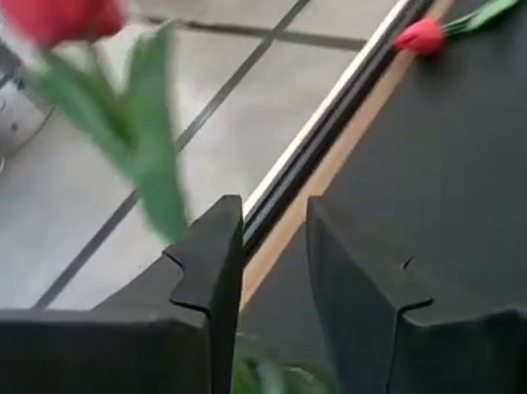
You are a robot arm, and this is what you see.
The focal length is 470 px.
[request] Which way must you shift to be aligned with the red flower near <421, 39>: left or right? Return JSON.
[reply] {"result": "right"}
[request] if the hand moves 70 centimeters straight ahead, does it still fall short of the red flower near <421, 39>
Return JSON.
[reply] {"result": false}
